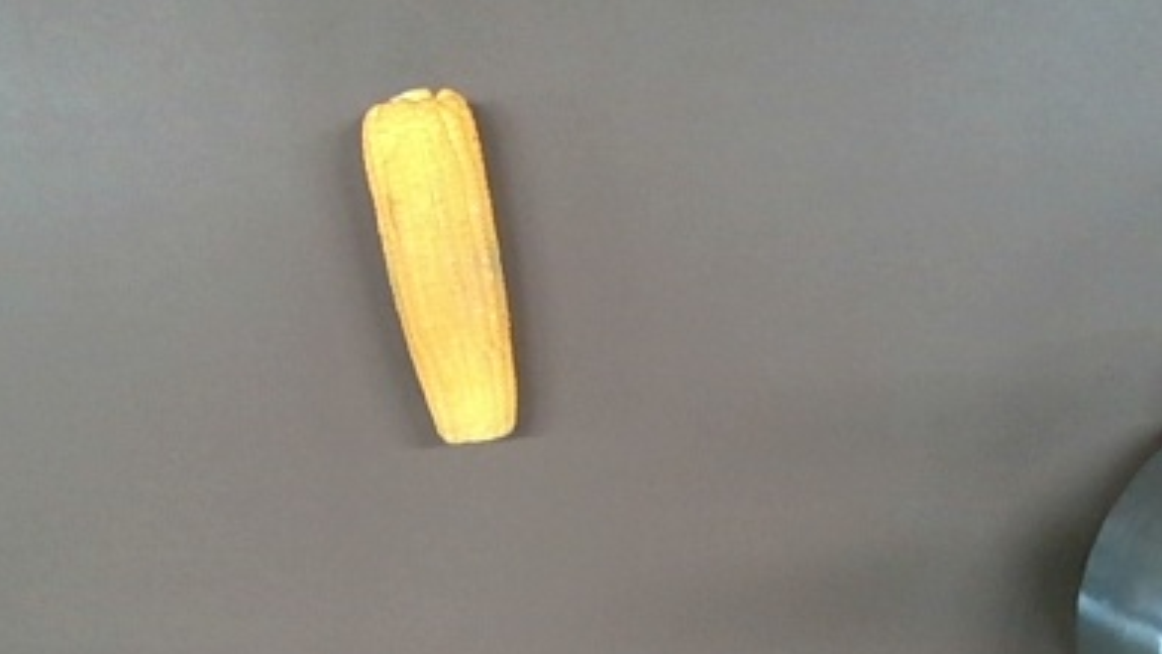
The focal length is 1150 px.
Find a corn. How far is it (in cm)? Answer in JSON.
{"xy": [423, 159], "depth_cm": 48.3}
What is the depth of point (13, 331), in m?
0.547
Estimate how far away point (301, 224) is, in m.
0.533
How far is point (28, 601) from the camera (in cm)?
57.9
